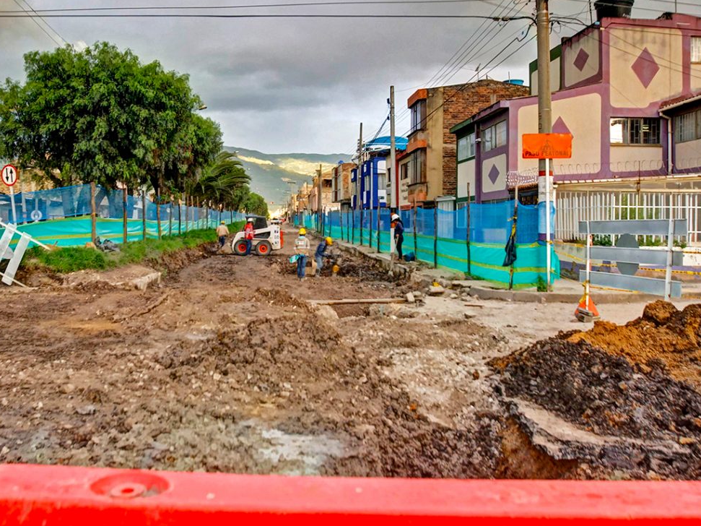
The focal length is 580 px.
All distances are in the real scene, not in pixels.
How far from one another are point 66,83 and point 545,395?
16485mm

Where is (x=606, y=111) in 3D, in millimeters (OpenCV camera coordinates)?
(9501, -5623, 21495)

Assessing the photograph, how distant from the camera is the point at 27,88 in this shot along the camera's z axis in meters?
16.5

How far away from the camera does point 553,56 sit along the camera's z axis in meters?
25.2

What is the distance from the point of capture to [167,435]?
13.9ft

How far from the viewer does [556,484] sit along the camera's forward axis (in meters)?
1.46

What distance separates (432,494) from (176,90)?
64.2ft

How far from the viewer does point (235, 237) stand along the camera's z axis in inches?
1026

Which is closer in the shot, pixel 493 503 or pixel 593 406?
pixel 493 503

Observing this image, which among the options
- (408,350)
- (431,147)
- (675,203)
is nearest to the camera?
(408,350)

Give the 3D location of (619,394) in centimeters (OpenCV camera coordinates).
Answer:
(219, 107, 473)

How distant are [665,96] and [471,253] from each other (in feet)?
43.2

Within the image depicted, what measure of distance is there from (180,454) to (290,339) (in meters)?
3.03

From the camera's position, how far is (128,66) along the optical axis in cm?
1724

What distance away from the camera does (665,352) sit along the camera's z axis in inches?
241

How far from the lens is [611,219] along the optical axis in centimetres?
1447

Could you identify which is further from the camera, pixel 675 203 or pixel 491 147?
pixel 491 147

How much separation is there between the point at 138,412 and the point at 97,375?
1400 millimetres

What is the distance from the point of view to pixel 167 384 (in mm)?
5558

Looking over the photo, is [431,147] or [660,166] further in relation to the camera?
[431,147]

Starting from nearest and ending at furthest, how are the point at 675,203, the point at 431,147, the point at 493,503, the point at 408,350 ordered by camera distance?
the point at 493,503 → the point at 408,350 → the point at 675,203 → the point at 431,147

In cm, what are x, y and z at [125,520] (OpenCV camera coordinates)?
(-52, 59, 134)

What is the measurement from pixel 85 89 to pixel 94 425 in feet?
48.9
